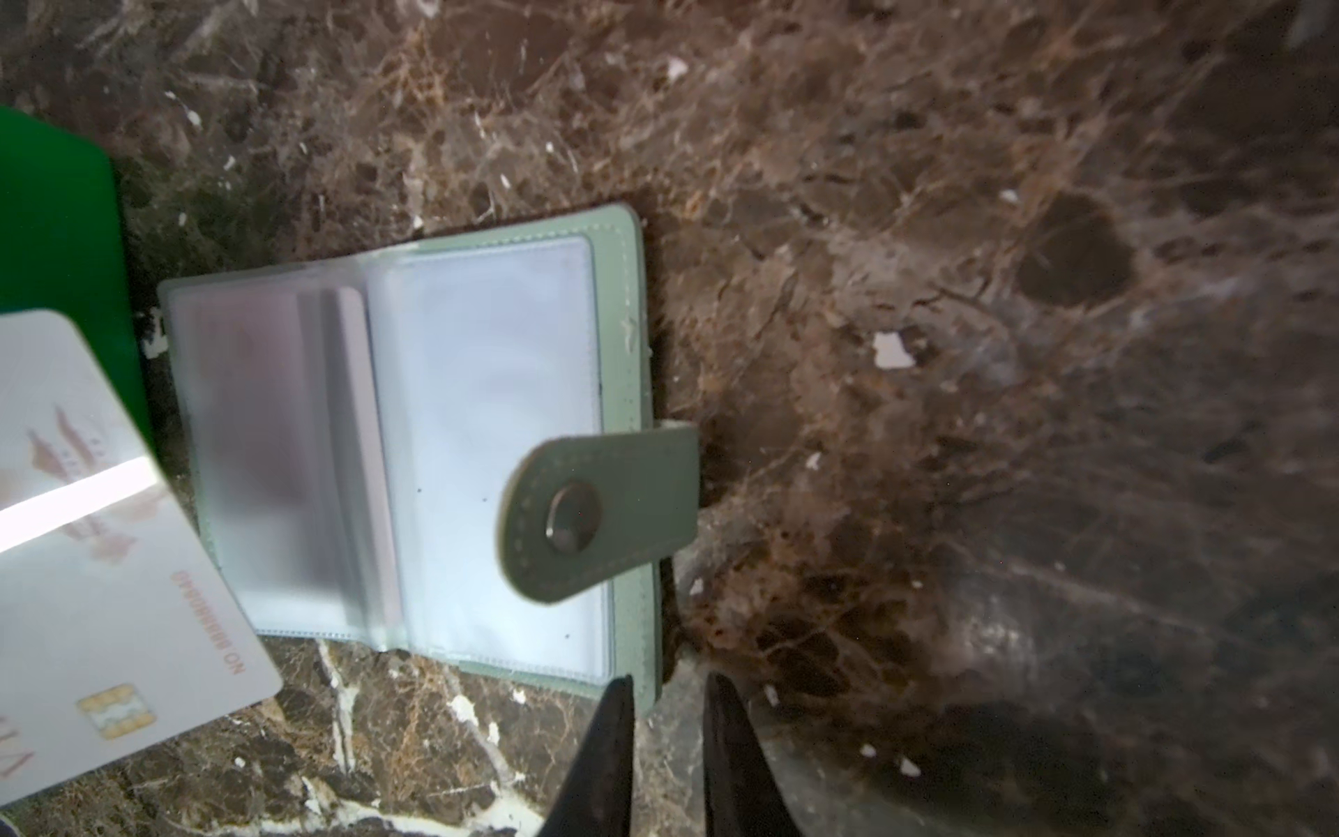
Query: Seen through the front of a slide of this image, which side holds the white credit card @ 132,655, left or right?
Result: left
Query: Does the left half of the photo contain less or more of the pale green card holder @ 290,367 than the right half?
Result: more
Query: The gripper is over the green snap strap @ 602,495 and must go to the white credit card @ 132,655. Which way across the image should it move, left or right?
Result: left
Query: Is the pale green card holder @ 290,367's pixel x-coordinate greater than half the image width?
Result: no
